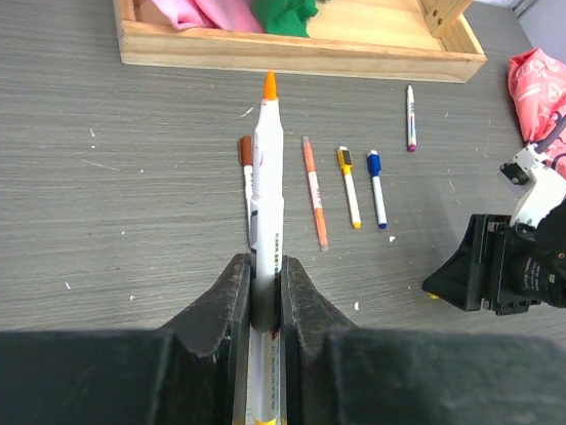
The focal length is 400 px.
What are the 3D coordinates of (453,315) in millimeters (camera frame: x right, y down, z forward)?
(207, 125, 492)

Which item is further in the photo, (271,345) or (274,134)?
(271,345)

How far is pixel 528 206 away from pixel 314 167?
235 millimetres

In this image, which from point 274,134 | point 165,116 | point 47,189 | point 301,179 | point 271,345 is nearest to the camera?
point 274,134

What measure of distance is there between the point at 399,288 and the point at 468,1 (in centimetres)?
50.5

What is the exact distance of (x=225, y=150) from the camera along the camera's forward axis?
0.472 m

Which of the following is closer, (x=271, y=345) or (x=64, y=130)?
(x=271, y=345)

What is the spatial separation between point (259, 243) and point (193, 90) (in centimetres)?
41.5

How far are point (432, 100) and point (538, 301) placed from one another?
37.0 cm

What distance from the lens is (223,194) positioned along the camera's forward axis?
0.446 metres

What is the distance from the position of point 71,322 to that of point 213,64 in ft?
1.134

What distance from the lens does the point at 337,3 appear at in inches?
26.16

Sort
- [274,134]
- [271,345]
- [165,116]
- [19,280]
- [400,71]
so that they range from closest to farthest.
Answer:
[274,134] < [271,345] < [19,280] < [165,116] < [400,71]

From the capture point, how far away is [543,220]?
318mm

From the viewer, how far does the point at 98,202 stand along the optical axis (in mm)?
392

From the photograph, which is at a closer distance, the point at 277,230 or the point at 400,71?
the point at 277,230

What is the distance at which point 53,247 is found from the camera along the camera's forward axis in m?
0.359

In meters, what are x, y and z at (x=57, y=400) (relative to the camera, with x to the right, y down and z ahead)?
(-0.018, 0.015, 0.030)

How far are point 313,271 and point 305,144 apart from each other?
16.7cm

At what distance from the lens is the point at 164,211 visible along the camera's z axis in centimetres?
41.3

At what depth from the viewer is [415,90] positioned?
65.1 centimetres

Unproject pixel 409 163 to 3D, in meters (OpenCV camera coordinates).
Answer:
(0.179, -0.069, 0.576)

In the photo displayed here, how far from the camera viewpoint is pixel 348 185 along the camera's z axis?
509 millimetres
